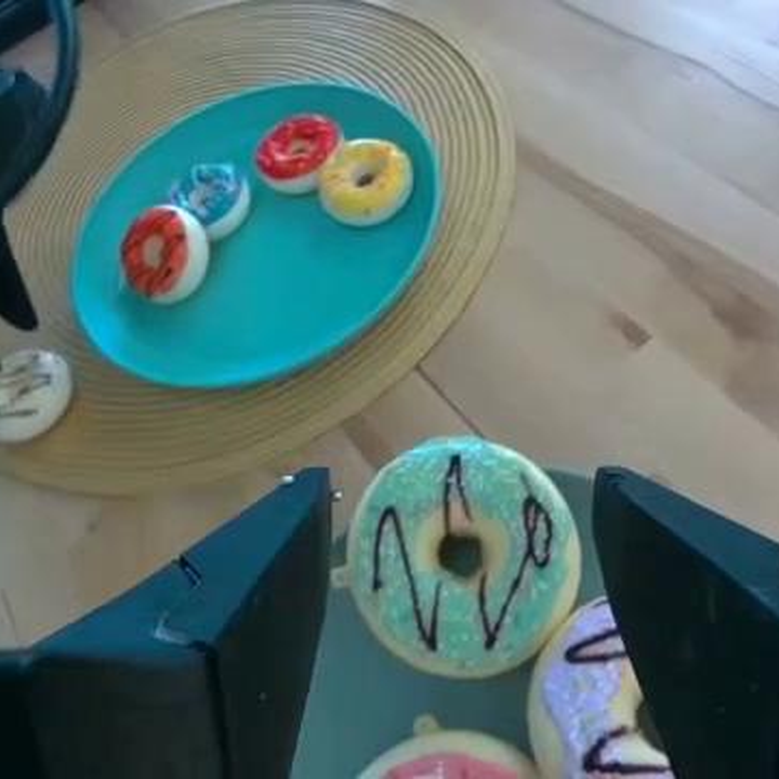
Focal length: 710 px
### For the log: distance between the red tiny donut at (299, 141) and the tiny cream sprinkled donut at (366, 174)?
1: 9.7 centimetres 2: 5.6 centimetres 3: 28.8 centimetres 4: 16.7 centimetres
2

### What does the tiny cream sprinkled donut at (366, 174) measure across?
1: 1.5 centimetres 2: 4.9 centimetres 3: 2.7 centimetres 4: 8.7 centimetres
2

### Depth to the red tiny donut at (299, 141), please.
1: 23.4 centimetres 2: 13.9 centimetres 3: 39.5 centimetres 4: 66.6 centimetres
3

